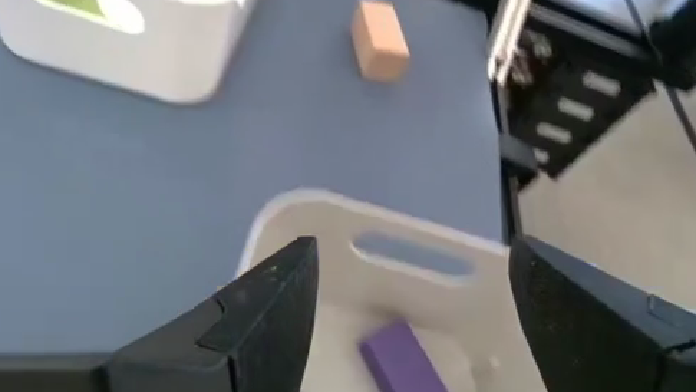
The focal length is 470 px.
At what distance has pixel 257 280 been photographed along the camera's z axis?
0.267 feet

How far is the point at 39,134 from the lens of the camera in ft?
0.80

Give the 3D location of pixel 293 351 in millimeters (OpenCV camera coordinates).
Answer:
(-10, 28, 87)

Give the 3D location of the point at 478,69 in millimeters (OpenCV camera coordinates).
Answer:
(116, -112, 404)

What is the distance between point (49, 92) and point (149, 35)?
7.0 centimetres

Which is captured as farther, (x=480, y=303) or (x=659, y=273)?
(x=659, y=273)

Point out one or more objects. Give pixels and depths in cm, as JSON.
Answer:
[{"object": "white tray", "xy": [165, 17], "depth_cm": 22.9}, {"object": "purple bar", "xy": [411, 375], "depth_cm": 21.0}]

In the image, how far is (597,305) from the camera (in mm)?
70

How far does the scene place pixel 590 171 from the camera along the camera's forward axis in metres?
1.43

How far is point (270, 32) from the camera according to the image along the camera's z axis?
1.132 ft

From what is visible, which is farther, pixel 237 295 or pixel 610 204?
pixel 610 204

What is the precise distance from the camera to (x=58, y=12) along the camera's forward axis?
0.24 meters

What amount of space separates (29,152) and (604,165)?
1.59 metres

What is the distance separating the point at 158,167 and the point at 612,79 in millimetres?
478

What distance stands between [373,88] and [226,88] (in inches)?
4.27

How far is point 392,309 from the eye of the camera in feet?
0.75

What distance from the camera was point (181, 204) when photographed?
9.71 inches

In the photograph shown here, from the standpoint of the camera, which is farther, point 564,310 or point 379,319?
point 379,319
